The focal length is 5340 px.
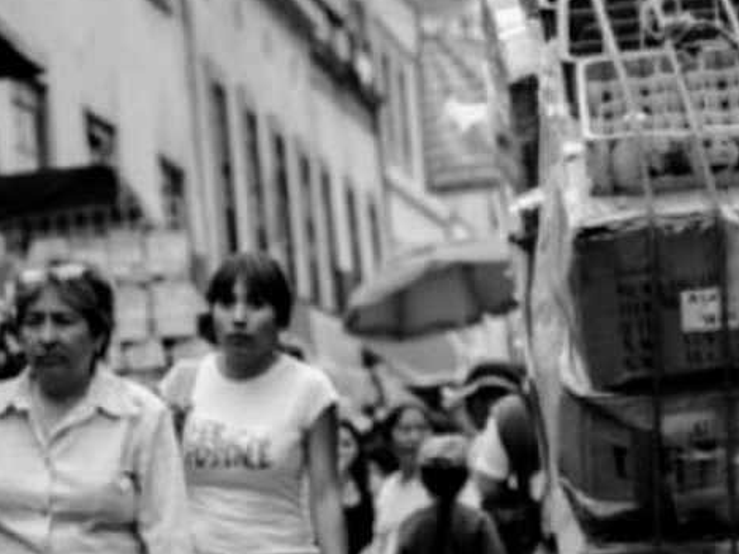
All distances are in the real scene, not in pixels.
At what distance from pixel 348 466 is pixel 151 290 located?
2.11m

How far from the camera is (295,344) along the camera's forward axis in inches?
931

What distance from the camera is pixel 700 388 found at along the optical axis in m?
12.6

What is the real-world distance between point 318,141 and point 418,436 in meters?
45.6

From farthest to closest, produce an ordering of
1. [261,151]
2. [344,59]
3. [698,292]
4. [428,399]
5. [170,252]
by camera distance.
1. [344,59]
2. [261,151]
3. [428,399]
4. [170,252]
5. [698,292]

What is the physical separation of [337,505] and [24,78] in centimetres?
2488

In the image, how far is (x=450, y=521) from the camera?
2305 centimetres

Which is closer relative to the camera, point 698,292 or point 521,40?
point 698,292

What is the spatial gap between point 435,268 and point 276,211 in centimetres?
2151

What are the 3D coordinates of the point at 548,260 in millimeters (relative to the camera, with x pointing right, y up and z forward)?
(449, 42, 13421)

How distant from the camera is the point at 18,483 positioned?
13.3 m

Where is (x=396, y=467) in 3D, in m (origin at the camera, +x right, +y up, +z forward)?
(0.15, -1.07, 29.87)

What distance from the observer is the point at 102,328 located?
1363 cm

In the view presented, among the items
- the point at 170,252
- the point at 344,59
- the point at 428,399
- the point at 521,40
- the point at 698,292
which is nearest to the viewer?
the point at 698,292

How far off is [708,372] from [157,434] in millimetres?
1542

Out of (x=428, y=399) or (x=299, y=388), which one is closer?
(x=299, y=388)

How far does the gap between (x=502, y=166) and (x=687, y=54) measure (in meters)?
2.72

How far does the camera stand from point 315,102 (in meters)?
71.5

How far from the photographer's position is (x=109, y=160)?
1812 inches

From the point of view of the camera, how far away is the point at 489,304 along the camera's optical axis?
42.4m

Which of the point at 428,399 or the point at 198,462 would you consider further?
the point at 428,399

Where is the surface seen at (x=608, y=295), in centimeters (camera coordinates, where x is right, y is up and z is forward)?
(56, -4, 1249)

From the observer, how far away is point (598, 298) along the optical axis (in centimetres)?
1248
